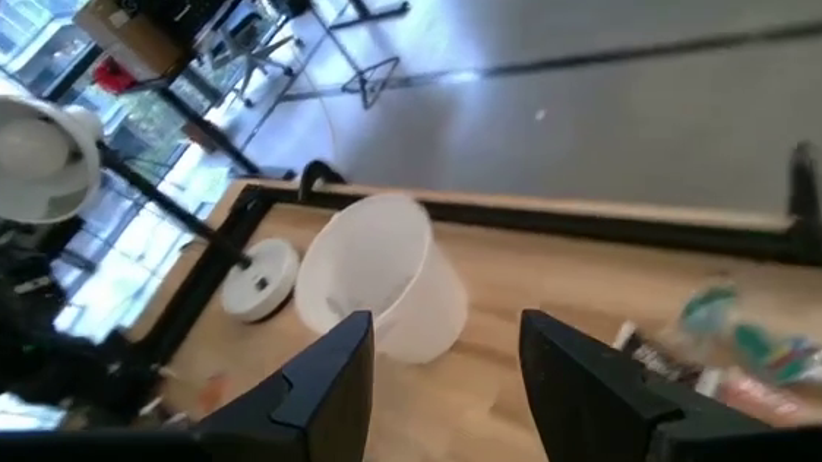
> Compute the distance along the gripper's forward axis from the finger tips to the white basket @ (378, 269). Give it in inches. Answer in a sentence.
The approach-axis offset between the TCP and the white basket @ (378, 269) is 14.7 inches.
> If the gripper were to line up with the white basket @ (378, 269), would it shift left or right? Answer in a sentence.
Relative to the end effector, the white basket @ (378, 269) falls on the left.
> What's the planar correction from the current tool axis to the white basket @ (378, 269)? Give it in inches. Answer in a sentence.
It's 1.8 inches left and 5.7 inches down in the gripper's frame.
